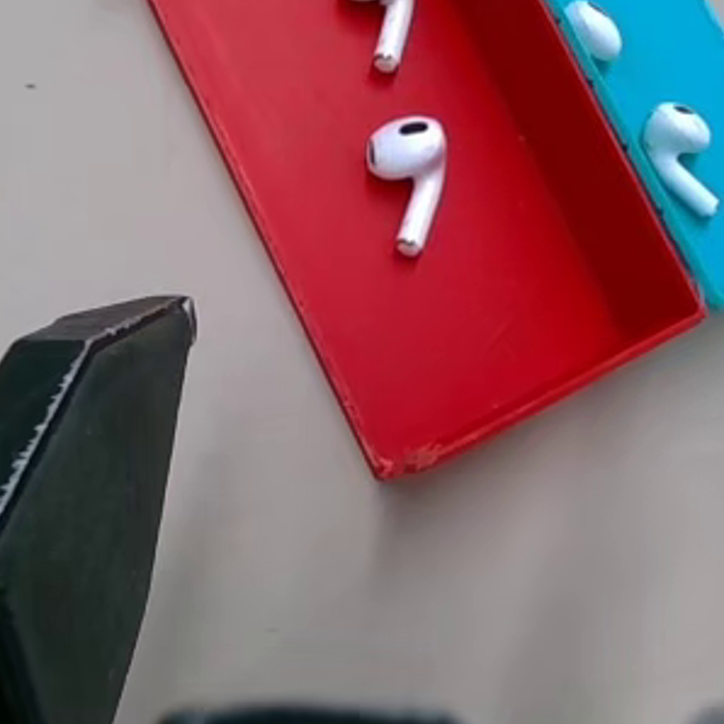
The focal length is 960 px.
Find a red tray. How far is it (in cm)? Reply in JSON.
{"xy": [547, 278], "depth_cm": 22.5}
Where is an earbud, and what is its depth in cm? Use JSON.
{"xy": [406, 146], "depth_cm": 21.3}
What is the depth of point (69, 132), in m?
0.201
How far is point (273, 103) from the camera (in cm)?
21.7
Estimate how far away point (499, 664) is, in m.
0.191
